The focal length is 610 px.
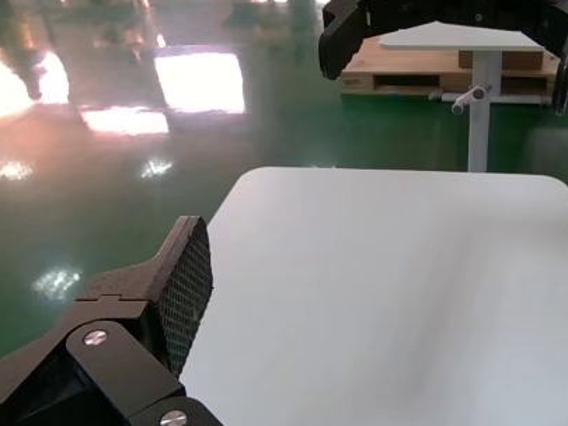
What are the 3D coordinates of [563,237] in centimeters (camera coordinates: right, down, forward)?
(41.1, 3.7, 85.8)

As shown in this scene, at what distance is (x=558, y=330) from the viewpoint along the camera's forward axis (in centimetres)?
72.9

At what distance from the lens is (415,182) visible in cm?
101.4

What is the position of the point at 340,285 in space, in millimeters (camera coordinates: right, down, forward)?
(79, 99, 841)

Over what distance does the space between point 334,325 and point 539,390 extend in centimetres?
25.8

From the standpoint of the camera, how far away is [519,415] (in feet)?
2.094

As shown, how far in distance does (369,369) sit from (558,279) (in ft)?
0.985

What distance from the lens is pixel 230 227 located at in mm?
983

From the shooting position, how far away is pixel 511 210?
3.035ft

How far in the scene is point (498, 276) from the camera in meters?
0.818

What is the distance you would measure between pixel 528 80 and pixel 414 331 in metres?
2.374

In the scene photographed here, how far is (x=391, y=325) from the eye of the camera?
0.769 meters

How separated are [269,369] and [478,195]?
0.456m

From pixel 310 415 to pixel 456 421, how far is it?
158 mm

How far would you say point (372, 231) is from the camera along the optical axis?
928 mm

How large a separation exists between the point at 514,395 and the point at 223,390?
0.329 meters

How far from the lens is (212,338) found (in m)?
0.790

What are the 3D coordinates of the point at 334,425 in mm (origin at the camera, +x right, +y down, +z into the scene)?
(56, 228, 658)
